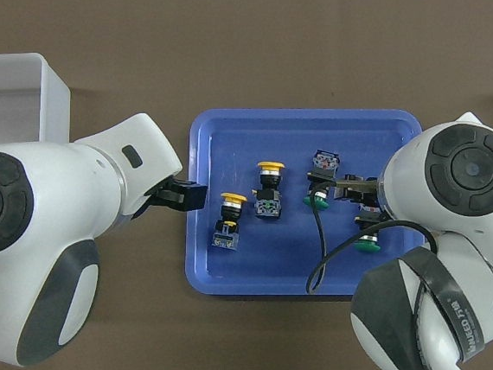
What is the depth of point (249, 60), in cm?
91.2
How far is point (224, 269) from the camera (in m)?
0.86
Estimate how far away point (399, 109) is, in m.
0.89
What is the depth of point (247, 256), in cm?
86.6
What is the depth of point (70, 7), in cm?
92.5
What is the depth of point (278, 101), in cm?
89.5
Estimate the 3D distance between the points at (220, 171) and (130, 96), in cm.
17.9
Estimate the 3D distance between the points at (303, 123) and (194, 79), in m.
0.18
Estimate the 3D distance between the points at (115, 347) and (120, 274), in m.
0.10
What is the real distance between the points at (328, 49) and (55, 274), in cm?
58.6
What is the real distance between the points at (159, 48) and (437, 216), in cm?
62.5
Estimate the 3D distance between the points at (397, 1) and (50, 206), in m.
0.67
